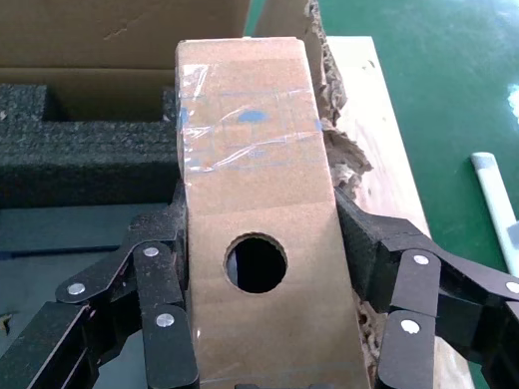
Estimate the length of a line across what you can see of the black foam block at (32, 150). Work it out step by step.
Physical size ≈ 10.8 cm
Endpoints: (17, 86), (46, 205)
Size in the image = √((46 - 17)² + (205 - 86)²) = 122 px
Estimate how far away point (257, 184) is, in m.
0.145
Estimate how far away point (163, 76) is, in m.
0.393
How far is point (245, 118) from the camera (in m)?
0.155
